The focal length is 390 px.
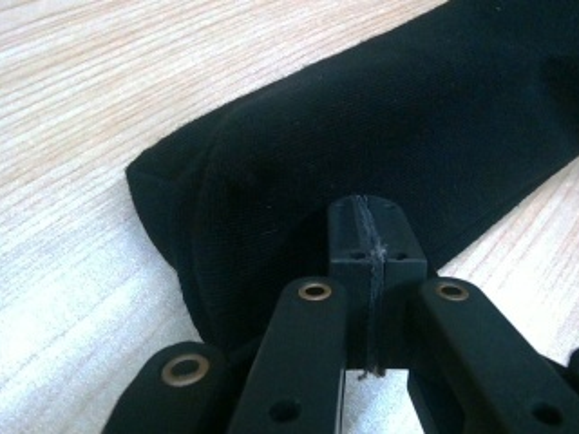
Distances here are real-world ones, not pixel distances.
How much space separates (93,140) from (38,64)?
0.033m

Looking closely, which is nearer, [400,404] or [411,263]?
[411,263]

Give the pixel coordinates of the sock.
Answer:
(411, 118)

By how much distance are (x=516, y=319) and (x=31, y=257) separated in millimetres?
134

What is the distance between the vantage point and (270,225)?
95mm

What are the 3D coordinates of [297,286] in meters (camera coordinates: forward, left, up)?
(0.072, -0.002, -0.013)

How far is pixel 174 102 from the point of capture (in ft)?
0.418

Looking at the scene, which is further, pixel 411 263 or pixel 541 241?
pixel 541 241

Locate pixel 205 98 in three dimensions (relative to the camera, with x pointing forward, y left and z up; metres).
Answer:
(0.129, 0.027, 0.038)

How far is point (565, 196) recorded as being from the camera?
0.131 m

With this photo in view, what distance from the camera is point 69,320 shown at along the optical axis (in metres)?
0.099

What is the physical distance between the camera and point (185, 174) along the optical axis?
0.095 meters

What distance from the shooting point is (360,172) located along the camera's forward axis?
102 millimetres

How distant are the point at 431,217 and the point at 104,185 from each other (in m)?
0.090

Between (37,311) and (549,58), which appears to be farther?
(549,58)

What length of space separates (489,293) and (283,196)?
0.070 meters

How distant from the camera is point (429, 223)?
10.2cm

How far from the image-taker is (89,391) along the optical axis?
93 millimetres
